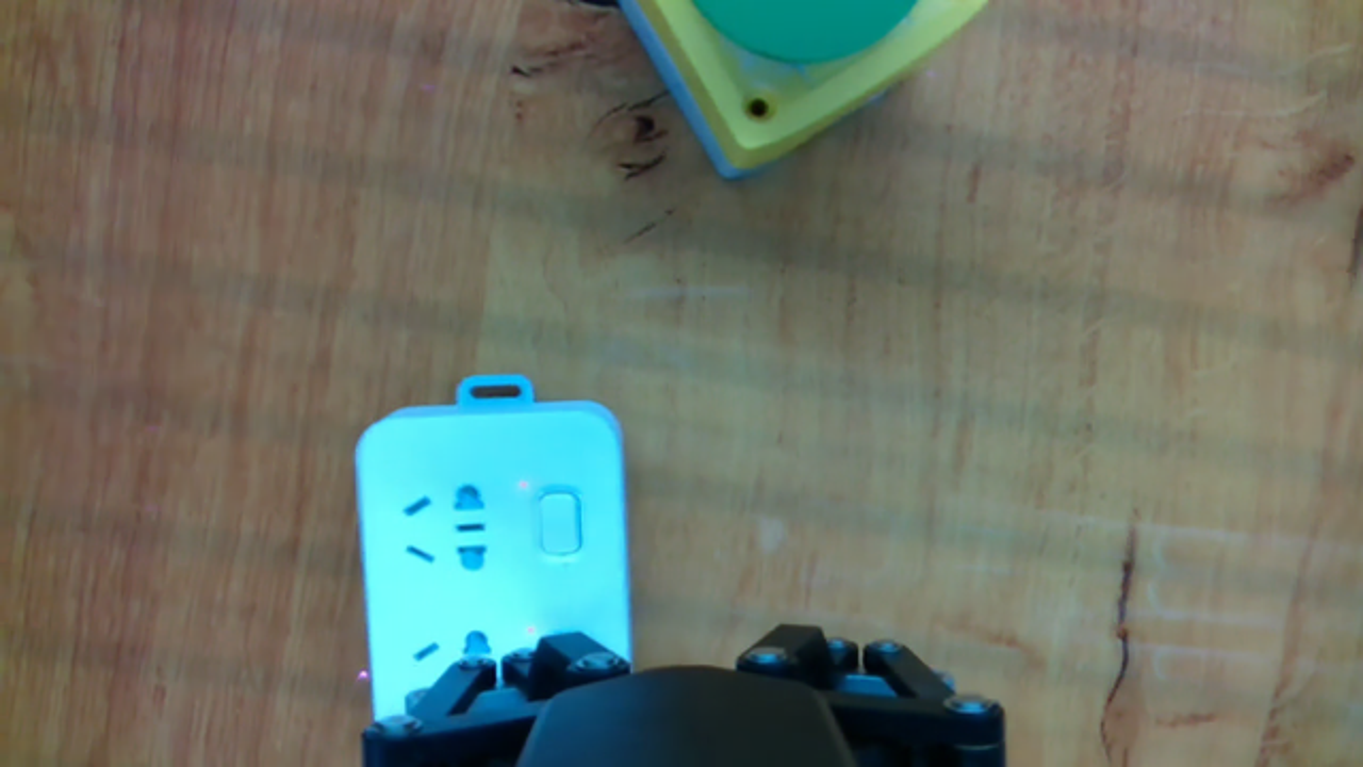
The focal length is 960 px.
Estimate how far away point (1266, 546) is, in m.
0.318
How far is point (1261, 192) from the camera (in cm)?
30.7
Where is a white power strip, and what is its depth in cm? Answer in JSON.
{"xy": [490, 471], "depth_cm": 27.3}
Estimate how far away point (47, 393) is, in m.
0.293
